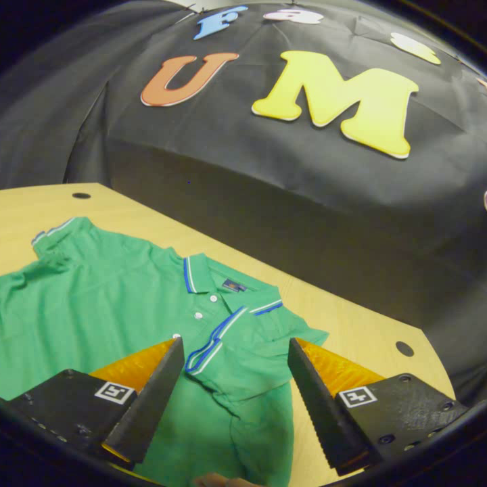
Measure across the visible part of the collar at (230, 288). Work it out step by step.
Actual size ≈ 15.5 cm
Edges: (182, 267), (275, 309)
Size in the image = √((275 - 182)² + (309 - 267)²) = 102 px
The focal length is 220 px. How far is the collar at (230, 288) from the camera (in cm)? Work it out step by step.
Distance = focal length × actual size / size in the image = 220 × 15.5 / 102 = 33.4 cm
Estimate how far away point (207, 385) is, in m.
0.152
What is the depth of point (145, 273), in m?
0.277
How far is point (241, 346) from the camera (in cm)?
21.0
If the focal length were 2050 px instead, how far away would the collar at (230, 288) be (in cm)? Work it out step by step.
Distance = focal length × actual size / size in the image = 2050 × 15.5 / 102 = 311.5 cm
